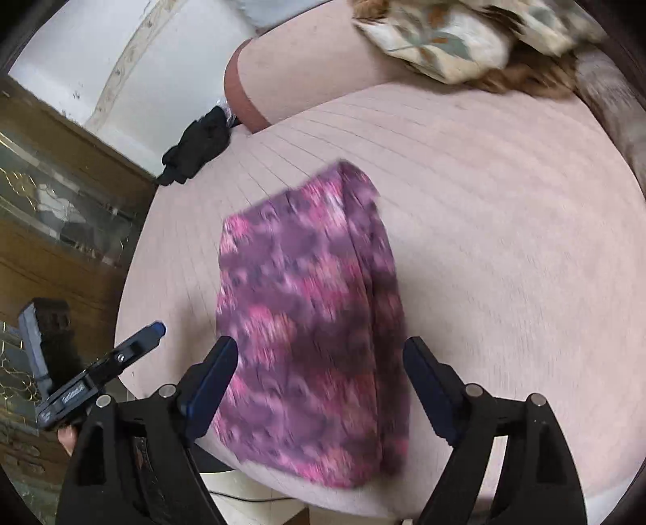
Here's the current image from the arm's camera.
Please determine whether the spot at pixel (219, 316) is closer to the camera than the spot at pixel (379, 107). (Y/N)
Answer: Y
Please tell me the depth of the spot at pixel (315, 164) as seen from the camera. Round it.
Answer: ~38 centimeters
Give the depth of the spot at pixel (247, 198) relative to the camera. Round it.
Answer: ~43 centimeters
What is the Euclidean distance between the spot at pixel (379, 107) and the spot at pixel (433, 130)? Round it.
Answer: ~13 centimeters
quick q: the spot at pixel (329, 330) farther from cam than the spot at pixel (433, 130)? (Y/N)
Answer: N
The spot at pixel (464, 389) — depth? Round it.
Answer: ~7 centimeters
